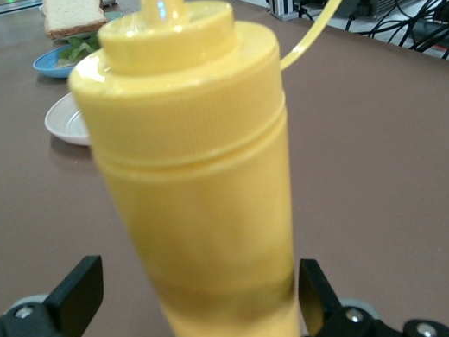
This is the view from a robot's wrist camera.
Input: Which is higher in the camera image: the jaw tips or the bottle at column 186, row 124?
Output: the bottle at column 186, row 124
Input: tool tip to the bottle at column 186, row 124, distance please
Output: 10.7 cm
